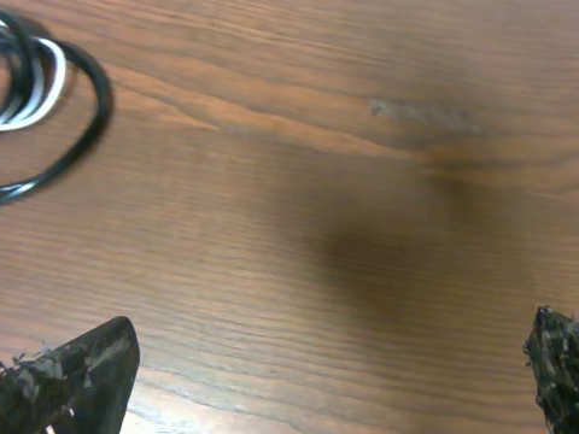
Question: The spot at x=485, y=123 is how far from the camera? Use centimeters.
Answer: 27.1

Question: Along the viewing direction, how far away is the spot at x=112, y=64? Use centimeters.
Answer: 28.2

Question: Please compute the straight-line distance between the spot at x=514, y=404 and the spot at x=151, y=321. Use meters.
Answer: 0.219

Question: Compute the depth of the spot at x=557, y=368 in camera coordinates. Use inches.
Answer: 3.1

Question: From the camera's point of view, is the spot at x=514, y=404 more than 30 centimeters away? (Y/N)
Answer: N

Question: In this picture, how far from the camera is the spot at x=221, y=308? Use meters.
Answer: 0.236

